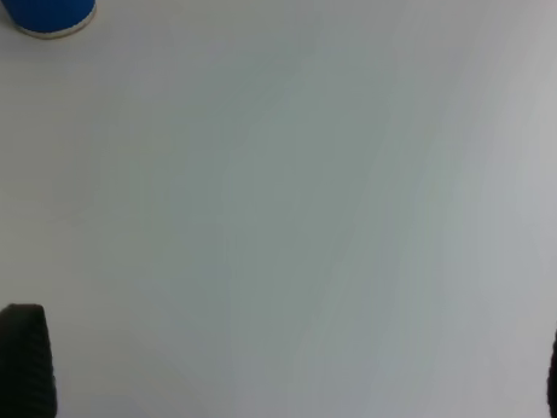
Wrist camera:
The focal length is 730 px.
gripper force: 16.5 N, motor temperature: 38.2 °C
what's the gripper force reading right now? the gripper force is 16.5 N.
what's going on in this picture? a mostly empty pale surface with part of a blue cup-like object in the top left corner and dark gripper tips at the lower left and right edges.
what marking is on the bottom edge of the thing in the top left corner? a thin whitish rim
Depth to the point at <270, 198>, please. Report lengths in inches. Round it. 16 in.
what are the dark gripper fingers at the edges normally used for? grabbing and holding things
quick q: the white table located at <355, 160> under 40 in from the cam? yep
